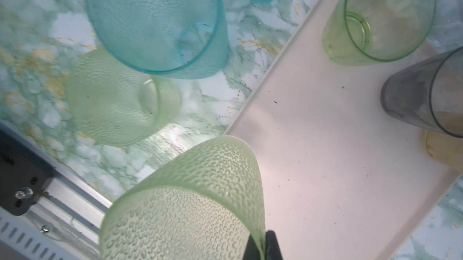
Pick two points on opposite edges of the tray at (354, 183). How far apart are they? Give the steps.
Real span ≈ 26.6 cm
Opposite edges: (260, 86), (420, 222)
Span in the image = √((420 − 260)² + (222 − 86)²) = 210 px
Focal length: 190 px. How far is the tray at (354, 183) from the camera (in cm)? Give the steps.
Depth = focal length × real span / span in the image = 190 × 26.6 / 210 = 24.1 cm
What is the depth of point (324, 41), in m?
0.215
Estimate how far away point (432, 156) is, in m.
0.243
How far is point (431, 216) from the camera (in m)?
0.266
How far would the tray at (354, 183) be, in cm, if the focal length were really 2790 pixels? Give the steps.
Depth = focal length × real span / span in the image = 2790 × 26.6 / 210 = 353.4 cm
